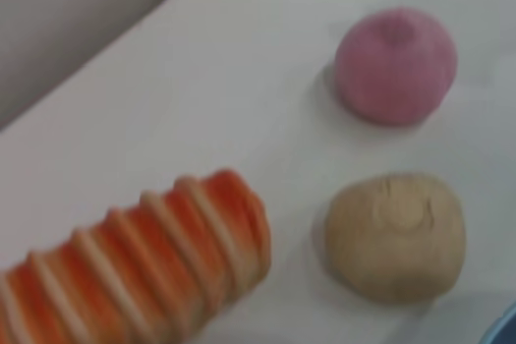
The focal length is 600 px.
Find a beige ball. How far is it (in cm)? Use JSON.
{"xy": [394, 225], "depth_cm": 24.6}
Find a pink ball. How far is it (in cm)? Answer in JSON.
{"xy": [396, 57], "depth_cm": 29.7}
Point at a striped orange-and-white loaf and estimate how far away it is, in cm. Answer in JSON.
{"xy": [94, 306], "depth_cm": 22.1}
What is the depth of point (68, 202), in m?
0.290
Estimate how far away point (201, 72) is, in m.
0.343
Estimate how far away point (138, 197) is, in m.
0.293
